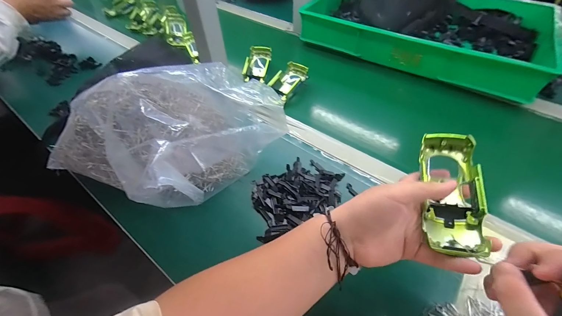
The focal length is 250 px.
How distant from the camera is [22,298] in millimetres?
578

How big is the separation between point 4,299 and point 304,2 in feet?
3.252

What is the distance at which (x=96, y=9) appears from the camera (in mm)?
1150

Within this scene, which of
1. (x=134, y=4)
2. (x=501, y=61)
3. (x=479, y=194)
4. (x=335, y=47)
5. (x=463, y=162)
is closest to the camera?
(x=479, y=194)

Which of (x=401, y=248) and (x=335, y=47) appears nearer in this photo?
(x=401, y=248)

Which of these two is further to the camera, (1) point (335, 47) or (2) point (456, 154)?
(1) point (335, 47)

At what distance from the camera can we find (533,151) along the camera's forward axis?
2.758ft

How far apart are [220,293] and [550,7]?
0.965 metres

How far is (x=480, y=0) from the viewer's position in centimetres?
68.5

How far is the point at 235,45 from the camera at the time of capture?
0.784 meters

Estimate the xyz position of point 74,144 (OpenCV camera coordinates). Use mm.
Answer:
(-313, -20, 384)

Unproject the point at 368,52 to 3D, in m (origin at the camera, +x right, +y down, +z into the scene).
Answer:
(0.213, -0.257, 0.616)

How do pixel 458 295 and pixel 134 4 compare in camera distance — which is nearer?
pixel 458 295

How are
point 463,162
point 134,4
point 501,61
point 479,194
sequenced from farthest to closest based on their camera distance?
1. point 134,4
2. point 501,61
3. point 463,162
4. point 479,194

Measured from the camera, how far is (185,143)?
0.934 ft

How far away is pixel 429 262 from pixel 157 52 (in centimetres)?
63.1

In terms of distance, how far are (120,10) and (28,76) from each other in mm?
361

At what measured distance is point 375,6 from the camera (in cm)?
63.8

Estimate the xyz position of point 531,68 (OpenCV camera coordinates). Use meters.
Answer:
(0.462, -0.165, 0.467)

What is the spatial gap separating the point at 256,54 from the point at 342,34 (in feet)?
0.722

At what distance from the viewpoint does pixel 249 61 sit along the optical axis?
1.983 ft

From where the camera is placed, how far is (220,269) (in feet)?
0.911

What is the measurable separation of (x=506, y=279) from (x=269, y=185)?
0.282m
